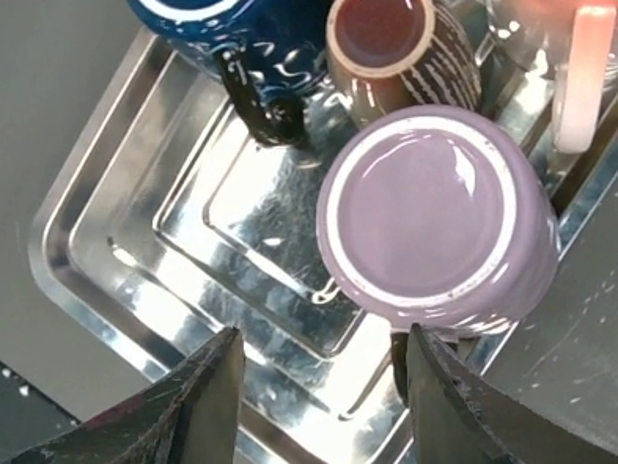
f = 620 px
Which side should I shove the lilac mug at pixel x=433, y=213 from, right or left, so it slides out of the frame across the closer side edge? Left
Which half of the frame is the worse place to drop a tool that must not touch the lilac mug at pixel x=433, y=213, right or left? Right
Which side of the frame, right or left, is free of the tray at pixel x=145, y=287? Right
